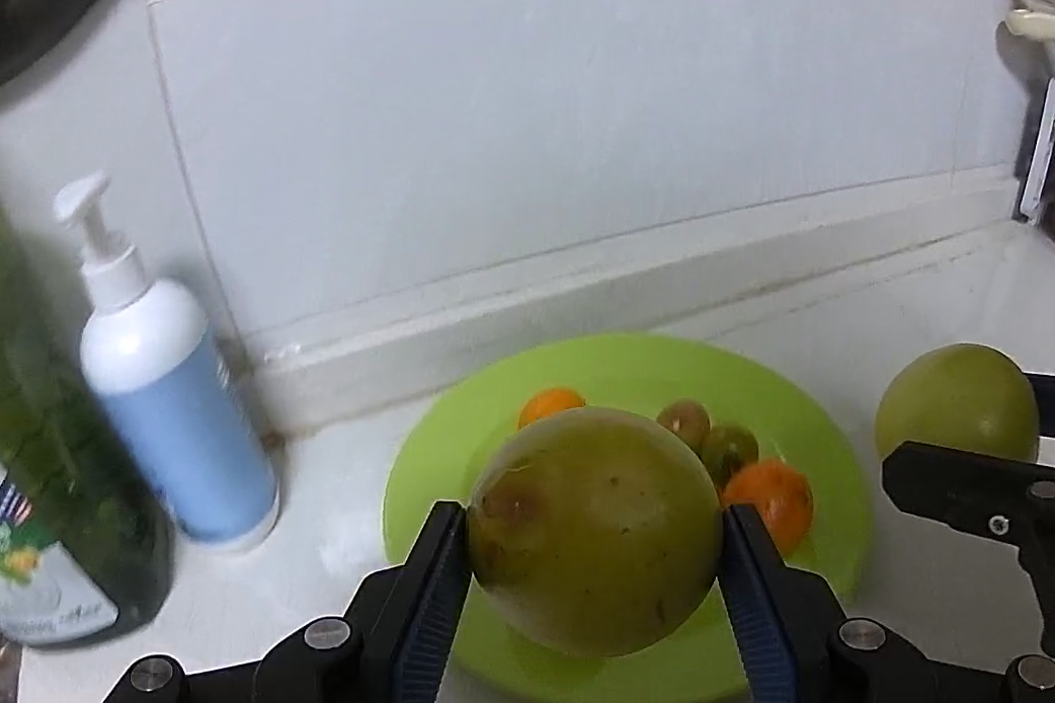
the large yellow-green round fruit at (591, 522) breadth: 4 centimeters.
far object the large yellow-green round fruit at (591, 522) vs the lime-green plate at (631, 371): The lime-green plate.
